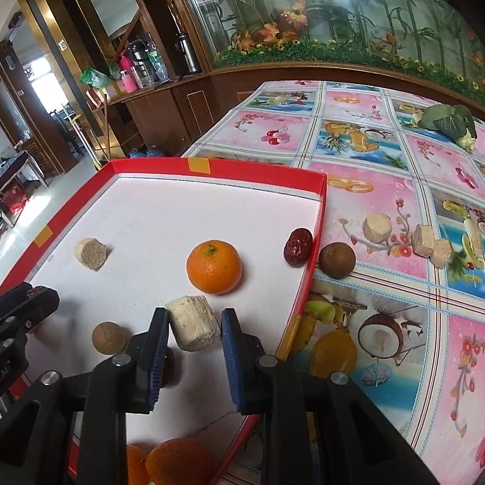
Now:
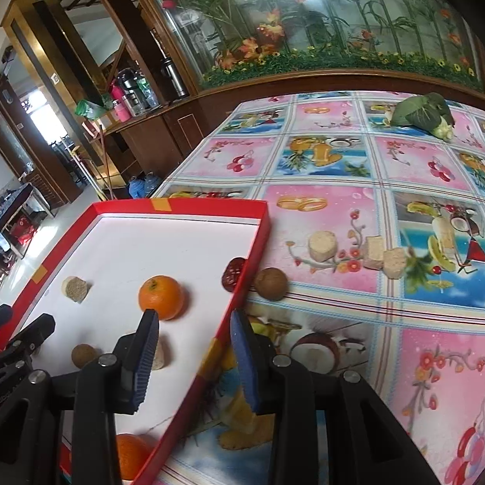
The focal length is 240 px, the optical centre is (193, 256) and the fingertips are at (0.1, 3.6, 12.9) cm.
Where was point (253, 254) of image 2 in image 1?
[319, 226]
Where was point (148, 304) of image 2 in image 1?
[204, 272]
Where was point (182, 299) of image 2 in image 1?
[241, 269]
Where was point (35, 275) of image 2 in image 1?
[38, 237]
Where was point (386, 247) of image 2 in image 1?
[433, 237]
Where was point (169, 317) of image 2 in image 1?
[227, 290]
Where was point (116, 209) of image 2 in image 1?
[139, 168]
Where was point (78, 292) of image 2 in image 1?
[96, 258]
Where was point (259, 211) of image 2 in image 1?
[317, 183]
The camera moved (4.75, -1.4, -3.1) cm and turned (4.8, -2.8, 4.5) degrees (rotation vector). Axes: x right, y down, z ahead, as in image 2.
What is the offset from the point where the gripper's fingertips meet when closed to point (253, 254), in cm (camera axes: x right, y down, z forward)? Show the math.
In image 1: (319, 226)
Lens distortion: too large to triangulate
Estimated depth ~ 17.5 cm
Right of the camera = (x - centre x) * depth / focal length = (253 - 193) * 17.5 / 240 = 4.4 cm
Down from the camera = (y - centre y) * depth / focal length = (254 - 256) * 17.5 / 240 = -0.1 cm
From the fingertips = (right, down, depth) - fingertips = (4.4, -0.1, 17.5) - (0.1, 3.6, 12.9) = (4.3, -3.7, 4.6) cm
Would closing now pinch that exact spot? no
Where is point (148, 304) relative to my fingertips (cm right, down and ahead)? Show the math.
In image 1: (204, 272)
Lens distortion: small
Corrected for the turn = (204, 272) rotated by (-4.8, 2.8, -4.5) degrees = (218, 291)
Parallax in x = 218 - 148 = 70 px
Pixels from centre = 218 - 193 = 25 px
Depth = (focal length * move right - pixels from centre * move ahead) / parallax = (240 * 4.75 - 25 * (-3.1)) / 70 = (1140 - (-77.5)) / 70 = 1217.5 / 70 = 17.4 cm
Right of the camera = (x - centre x) * depth / focal length = (148 - 193) * 17.4 / 240 = -3.3 cm
Down from the camera = (y - centre y) * depth / focal length = (304 - 256) * 17.4 / 240 = 3.5 cm
From the fingertips = (right, down, depth) - fingertips = (-3.3, 3.5, 17.4) - (0.1, 3.6, 12.9) = (-3.4, -0.1, 4.5) cm
Would closing now pinch that exact spot? no
